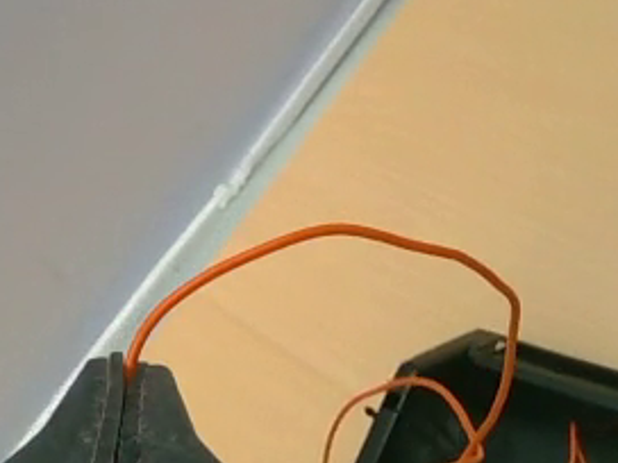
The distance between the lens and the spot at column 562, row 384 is three hundred seventy millimetres.
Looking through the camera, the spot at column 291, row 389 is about four hundred seventy-seven millimetres away.
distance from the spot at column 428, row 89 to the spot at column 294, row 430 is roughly two hundred sixteen millimetres
